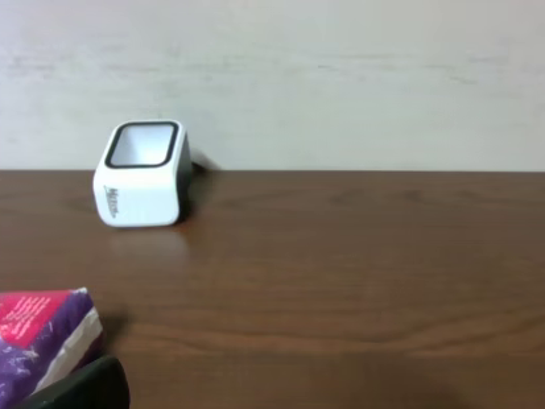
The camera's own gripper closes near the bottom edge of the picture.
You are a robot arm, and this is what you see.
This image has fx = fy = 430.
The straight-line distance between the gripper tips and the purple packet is 250 mm.
